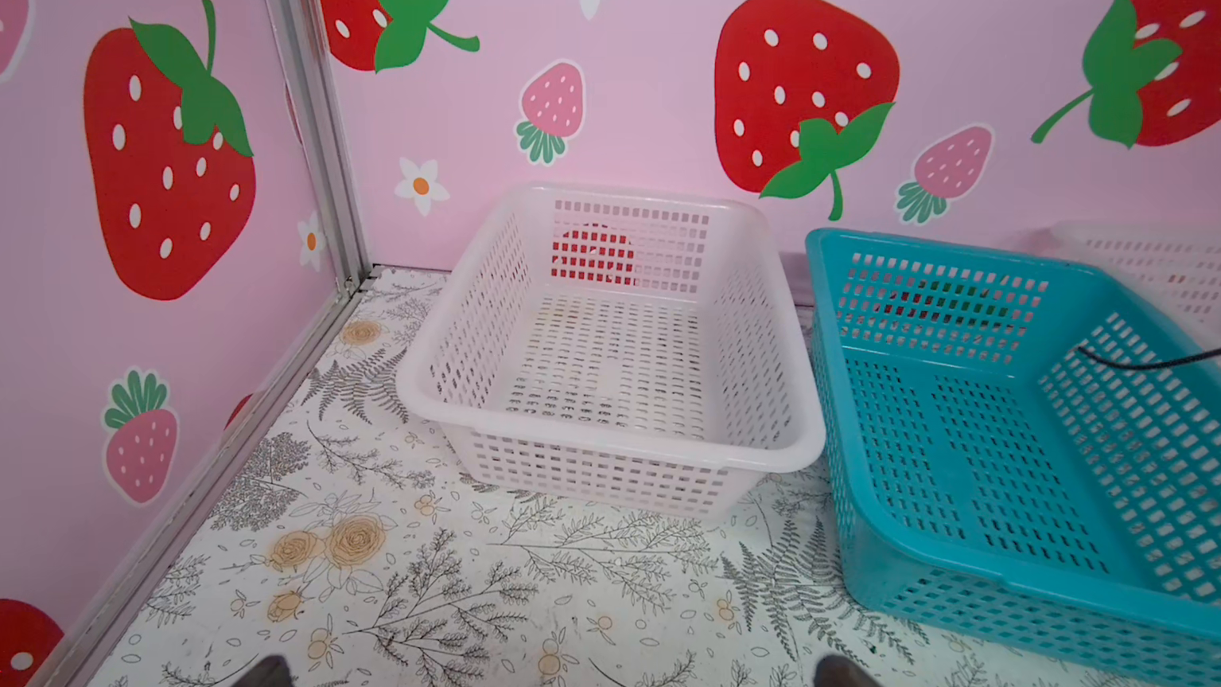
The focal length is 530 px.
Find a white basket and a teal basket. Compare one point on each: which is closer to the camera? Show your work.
White basket: pixel (605, 364), depth ≈ 50.9 cm
Teal basket: pixel (1087, 513), depth ≈ 40.2 cm
Comparison: 40.2 < 50.9
Closer: teal basket
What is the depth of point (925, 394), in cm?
49.4
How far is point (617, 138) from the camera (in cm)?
56.3
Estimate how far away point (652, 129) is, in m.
0.555
